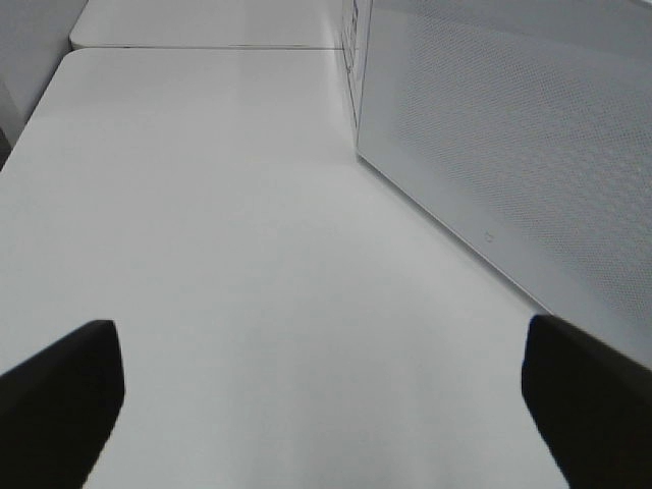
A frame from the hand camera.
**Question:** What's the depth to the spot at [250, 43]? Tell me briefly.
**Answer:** Maybe 68.3 cm.

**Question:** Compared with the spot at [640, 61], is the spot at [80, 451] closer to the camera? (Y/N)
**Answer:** Y

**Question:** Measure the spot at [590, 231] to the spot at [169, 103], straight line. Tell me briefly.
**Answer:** Roughly 46.2 cm in a straight line.

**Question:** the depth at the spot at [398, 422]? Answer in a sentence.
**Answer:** The camera is 33.9 cm from the spot at [398, 422].

